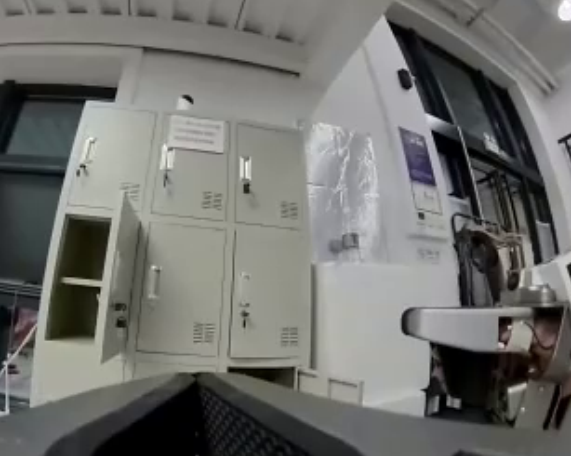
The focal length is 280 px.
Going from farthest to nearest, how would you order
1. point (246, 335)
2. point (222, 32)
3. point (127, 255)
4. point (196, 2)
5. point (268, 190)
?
point (222, 32) > point (196, 2) > point (268, 190) > point (246, 335) > point (127, 255)

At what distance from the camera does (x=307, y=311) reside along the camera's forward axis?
100.3cm

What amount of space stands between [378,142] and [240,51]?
1.16 meters

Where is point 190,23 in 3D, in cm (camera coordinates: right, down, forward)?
(-56.3, -142.8, 161.3)

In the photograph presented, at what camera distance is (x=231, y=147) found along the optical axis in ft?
3.46

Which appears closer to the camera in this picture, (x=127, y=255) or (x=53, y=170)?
(x=127, y=255)

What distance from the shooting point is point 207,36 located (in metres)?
1.65

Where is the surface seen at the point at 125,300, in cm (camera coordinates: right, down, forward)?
(-45.0, 21.6, 70.3)

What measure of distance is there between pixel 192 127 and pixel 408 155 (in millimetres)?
1750

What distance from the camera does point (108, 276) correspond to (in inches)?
21.34

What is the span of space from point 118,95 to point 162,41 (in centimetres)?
52.4

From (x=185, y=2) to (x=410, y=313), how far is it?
209.8cm

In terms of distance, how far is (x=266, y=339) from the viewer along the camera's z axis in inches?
35.87

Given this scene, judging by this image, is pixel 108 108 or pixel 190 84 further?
pixel 190 84

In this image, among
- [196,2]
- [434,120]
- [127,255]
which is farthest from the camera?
[434,120]

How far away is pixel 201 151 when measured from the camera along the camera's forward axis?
100.0 cm

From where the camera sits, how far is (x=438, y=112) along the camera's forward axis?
10.658 ft

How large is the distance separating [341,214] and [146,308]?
877 mm

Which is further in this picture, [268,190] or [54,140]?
[54,140]

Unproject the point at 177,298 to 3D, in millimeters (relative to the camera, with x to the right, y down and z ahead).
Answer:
(-332, 228, 827)

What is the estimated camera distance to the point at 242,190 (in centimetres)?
102.4

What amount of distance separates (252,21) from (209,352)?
2022mm

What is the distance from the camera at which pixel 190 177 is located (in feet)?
3.13
